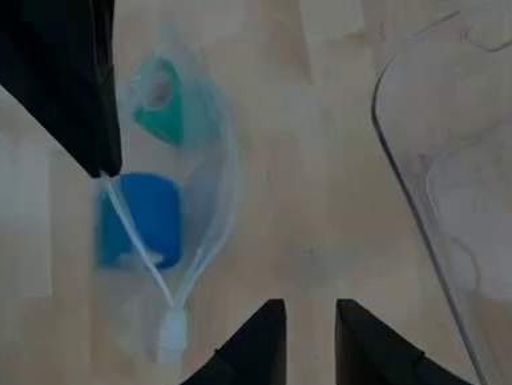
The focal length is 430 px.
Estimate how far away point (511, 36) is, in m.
0.254
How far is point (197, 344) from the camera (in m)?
0.306
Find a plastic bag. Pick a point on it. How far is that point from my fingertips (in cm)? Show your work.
Where the fingertips would meet: pixel (302, 315), depth ~ 10.9 cm
Plastic bag: pixel (170, 127), depth ~ 32.4 cm
Forward = object depth - fingertip depth = 32.4 - 10.9 = 21.5 cm
Right of the fingertips ~ -7.9 cm
Down from the fingertips ~ -10.5 cm
Total distance = sqrt(forward**2 + right**2 + down**2) = sqrt(21.5**2 + (-7.9)**2 + (-10.5)**2) = 25.2 cm
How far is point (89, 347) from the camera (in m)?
0.345
